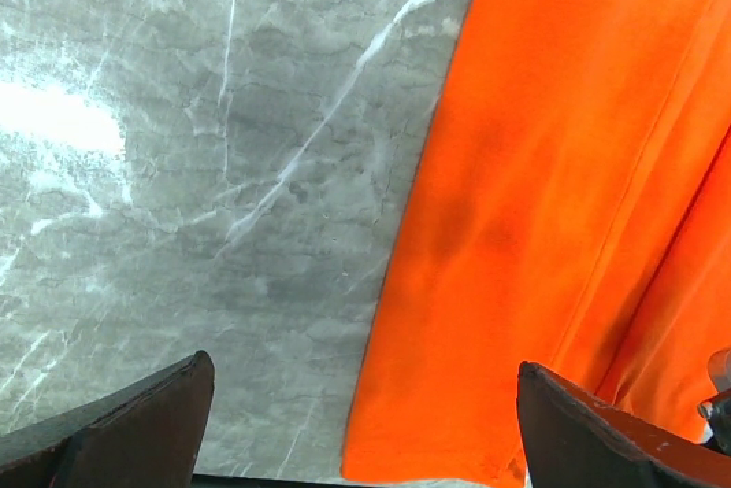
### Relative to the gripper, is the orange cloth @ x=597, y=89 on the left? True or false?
false

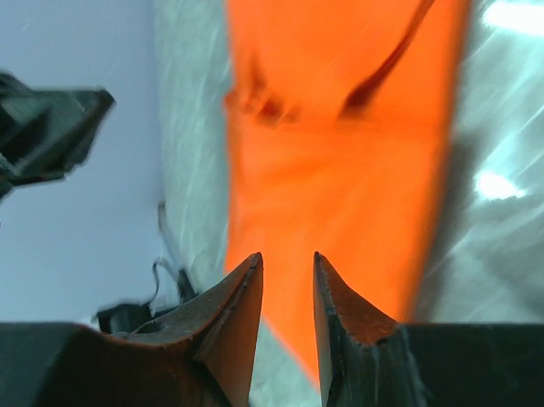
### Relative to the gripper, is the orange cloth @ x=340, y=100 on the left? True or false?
false

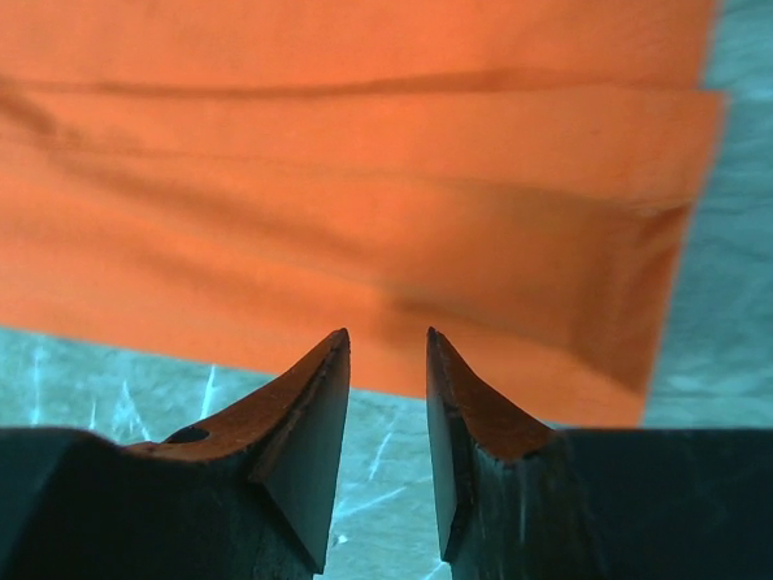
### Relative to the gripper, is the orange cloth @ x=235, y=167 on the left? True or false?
true

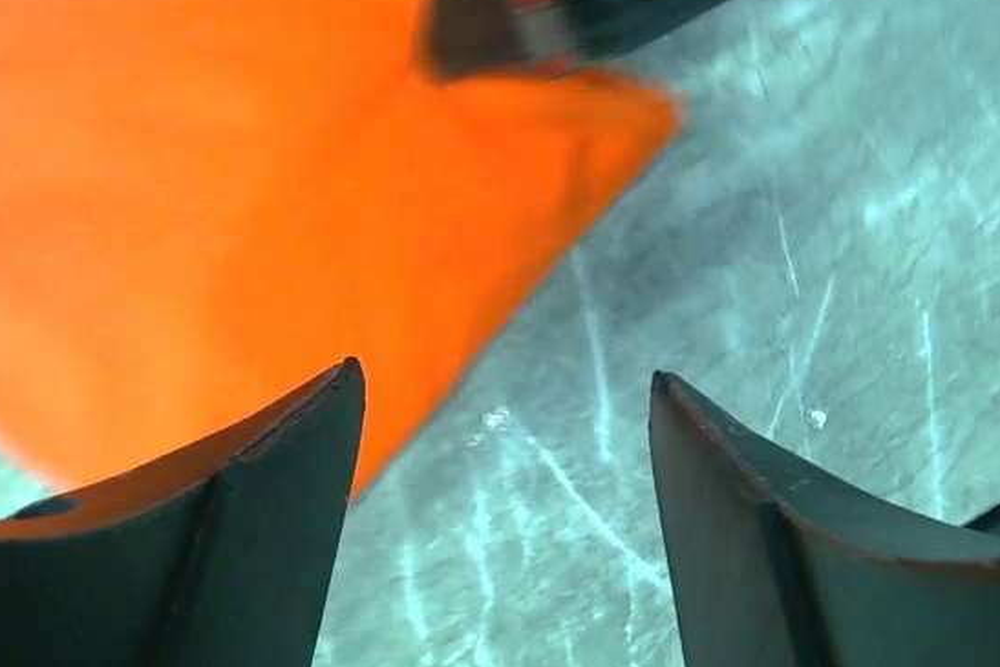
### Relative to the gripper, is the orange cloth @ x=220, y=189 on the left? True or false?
true

